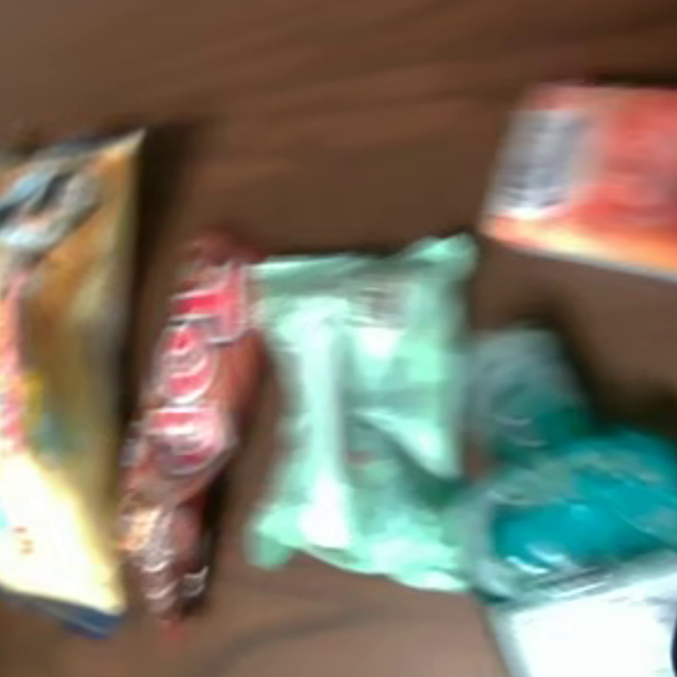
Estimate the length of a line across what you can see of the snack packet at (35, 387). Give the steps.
Real size ≈ 19.8 cm
Endpoints: (28, 600), (44, 150)
Apparent size = √((44 − 28)² + (600 − 150)²) = 450 px
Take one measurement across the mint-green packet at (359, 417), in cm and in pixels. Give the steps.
Real size ≈ 11.5 cm
Endpoints: (355, 572), (364, 256)
Apparent size = √((364 − 355)² + (572 − 256)²) = 316 px
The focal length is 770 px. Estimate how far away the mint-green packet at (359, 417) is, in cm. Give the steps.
Depth = focal length × real size ÷ apparent size = 770 × 11.5 ÷ 316 = 28.0 cm
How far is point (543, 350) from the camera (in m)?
0.239
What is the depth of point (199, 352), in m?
0.311
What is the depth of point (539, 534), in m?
0.225
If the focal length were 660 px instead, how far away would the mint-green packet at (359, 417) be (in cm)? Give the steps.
Depth = focal length × real size ÷ apparent size = 660 × 11.5 ÷ 316 = 24.0 cm
